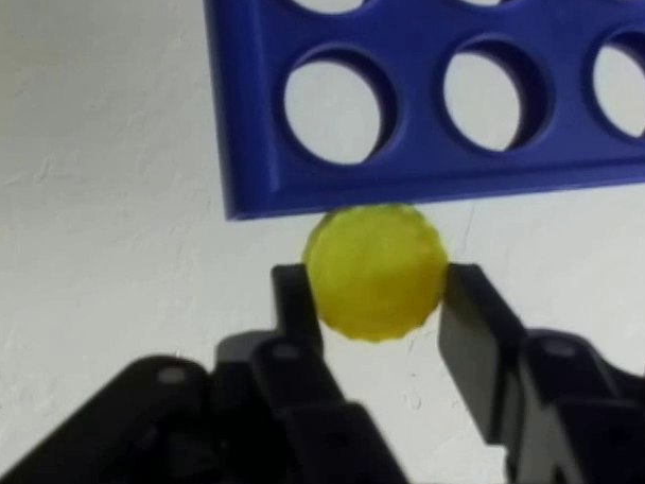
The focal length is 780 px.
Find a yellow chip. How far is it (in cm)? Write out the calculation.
Location: (375, 257)
Edges: (359, 207), (398, 338)
Size in the image = √((398 − 359)² + (338 − 207)²) = 137 px
True size ≈ 2.9 cm
Depth = focal length × true size ÷ size in the image = 780 × 2.9 ÷ 137 = 16.5 cm
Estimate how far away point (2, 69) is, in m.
0.349
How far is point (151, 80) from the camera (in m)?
0.367
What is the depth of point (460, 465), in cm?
39.9
